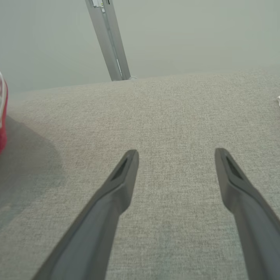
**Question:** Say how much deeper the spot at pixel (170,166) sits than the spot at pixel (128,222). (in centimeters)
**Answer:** 3.0

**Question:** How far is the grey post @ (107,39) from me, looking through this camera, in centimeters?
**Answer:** 64.0

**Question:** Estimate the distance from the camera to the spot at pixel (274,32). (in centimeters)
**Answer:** 53.9

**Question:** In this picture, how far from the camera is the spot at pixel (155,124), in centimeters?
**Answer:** 23.7

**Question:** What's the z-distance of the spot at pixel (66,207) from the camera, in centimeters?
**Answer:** 17.5

